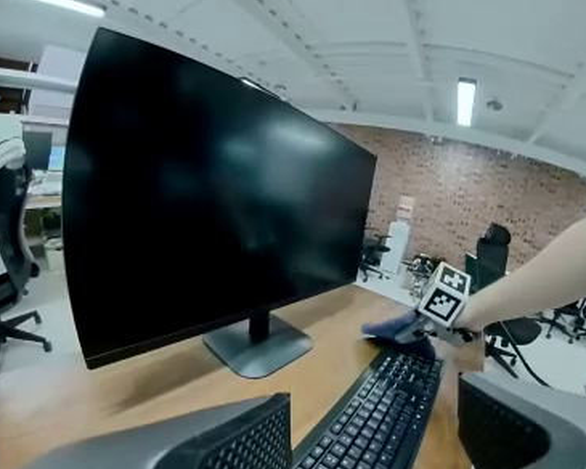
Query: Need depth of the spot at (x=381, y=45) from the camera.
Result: approx. 8.0 feet
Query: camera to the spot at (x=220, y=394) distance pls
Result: approx. 1.2 feet
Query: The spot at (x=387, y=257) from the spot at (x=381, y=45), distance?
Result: approx. 10.1 feet
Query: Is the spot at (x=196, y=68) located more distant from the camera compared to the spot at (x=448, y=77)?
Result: no
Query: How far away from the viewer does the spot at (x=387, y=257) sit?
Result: approx. 12.5 feet
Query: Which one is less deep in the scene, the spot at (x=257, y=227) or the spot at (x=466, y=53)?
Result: the spot at (x=257, y=227)
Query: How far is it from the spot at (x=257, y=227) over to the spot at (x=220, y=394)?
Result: approx. 0.9 feet
